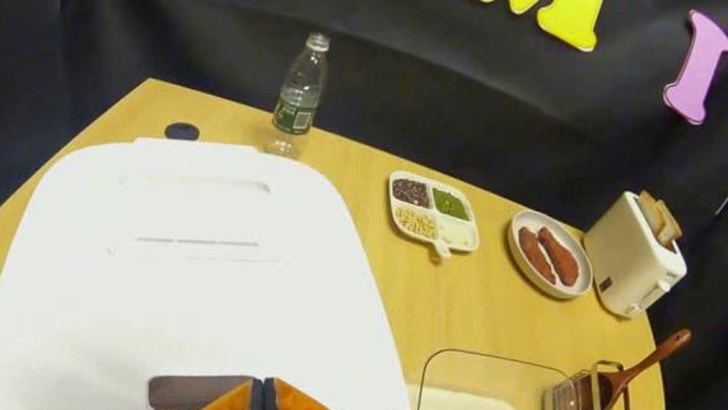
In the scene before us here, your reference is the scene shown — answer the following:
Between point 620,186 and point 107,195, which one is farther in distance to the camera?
point 620,186

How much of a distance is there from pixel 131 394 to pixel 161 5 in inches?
28.09

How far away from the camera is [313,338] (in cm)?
18.0

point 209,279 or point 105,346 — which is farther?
point 209,279

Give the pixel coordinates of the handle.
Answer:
(658, 354)

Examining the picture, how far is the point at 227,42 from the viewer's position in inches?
24.94

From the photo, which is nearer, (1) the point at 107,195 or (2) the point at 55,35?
(1) the point at 107,195

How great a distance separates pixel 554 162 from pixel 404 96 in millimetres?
369

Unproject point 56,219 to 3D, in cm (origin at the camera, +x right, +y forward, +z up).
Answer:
(-15.9, 16.8, -0.9)

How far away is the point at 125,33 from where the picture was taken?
60.0cm

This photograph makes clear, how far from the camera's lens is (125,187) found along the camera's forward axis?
20.2cm

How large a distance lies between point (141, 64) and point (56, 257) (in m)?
0.654

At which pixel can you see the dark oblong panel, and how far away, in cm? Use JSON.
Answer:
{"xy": [197, 392], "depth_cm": 13.9}

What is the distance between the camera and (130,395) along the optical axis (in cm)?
12.5

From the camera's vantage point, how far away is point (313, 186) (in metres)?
0.260

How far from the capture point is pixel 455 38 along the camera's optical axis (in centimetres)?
64.7

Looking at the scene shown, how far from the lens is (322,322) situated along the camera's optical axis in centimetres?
18.8

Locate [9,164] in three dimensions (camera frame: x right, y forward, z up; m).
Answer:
(-0.687, 0.571, 0.096)

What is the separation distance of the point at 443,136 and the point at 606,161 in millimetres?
394
